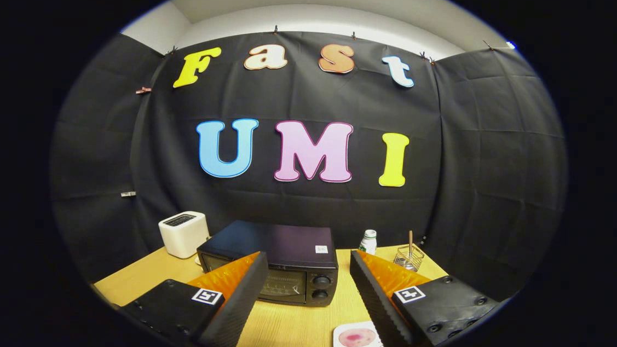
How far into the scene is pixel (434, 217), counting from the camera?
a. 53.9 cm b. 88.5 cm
b
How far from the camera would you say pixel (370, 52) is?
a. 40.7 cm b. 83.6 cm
b
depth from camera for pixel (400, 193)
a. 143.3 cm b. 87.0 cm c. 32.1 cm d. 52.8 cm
b
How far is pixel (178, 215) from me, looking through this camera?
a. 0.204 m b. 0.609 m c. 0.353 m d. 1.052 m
b
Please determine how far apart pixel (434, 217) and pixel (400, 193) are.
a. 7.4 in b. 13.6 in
b
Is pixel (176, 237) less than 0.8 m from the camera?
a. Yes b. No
a
